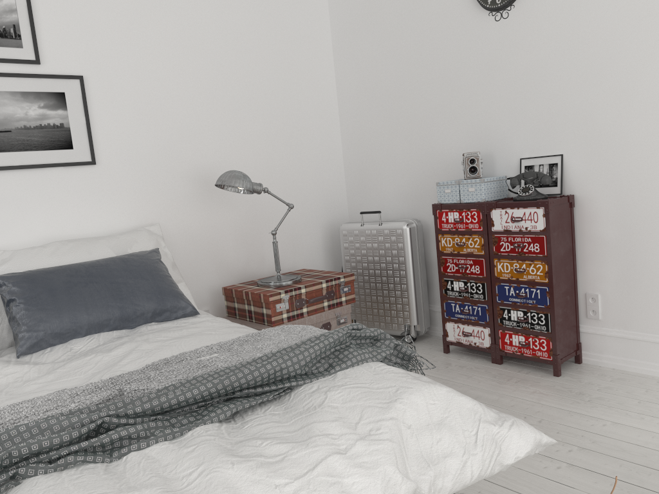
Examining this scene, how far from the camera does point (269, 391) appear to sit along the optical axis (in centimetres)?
172

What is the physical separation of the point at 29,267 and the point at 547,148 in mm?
2741

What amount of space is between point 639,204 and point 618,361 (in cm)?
84

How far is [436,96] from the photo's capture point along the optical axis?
3653 mm

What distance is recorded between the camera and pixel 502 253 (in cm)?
314

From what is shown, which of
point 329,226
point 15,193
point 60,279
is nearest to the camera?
point 60,279

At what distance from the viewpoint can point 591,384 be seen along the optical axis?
286 centimetres

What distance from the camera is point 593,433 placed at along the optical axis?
236 centimetres

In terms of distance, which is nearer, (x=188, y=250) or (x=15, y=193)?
(x=15, y=193)

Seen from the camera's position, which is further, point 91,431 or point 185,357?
point 185,357

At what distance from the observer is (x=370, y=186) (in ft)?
13.9

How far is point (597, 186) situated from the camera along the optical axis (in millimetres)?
2973

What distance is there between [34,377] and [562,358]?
2506 millimetres

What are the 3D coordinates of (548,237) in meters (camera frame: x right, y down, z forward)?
(1.12, -0.05, 2.92)

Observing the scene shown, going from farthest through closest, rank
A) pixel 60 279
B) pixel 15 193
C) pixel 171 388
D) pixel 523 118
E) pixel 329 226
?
pixel 329 226
pixel 523 118
pixel 15 193
pixel 60 279
pixel 171 388

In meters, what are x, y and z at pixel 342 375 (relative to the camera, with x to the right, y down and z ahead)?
(0.04, 0.40, 1.78)

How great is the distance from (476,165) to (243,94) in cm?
161

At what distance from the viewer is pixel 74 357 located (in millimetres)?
2349

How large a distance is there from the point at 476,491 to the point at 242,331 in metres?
1.14

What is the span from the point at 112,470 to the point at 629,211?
2.63 meters

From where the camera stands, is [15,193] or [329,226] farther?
[329,226]

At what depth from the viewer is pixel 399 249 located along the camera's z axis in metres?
3.75

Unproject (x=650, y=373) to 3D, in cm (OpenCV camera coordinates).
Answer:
(163, 64, 289)
